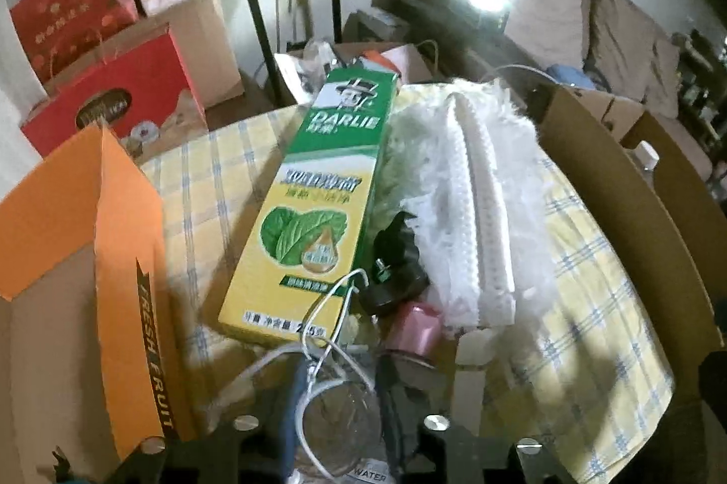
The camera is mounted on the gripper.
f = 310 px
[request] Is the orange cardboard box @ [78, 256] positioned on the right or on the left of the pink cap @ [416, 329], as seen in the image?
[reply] left
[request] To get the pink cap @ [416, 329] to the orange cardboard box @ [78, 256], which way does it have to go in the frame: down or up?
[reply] up
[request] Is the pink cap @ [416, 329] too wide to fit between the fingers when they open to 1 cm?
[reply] yep
